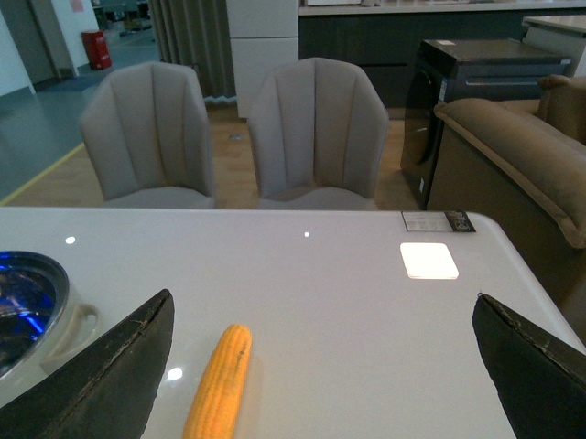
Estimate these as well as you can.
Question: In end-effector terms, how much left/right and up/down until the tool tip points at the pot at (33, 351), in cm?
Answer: 25.0 centimeters left / 20.1 centimeters down

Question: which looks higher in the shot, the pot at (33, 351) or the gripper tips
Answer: The gripper tips

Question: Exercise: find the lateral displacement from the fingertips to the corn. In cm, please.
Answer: 8.6 centimeters left

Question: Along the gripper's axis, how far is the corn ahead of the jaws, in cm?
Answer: About 14.2 centimeters

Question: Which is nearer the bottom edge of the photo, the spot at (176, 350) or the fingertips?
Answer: The spot at (176, 350)

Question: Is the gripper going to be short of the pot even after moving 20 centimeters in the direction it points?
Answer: No

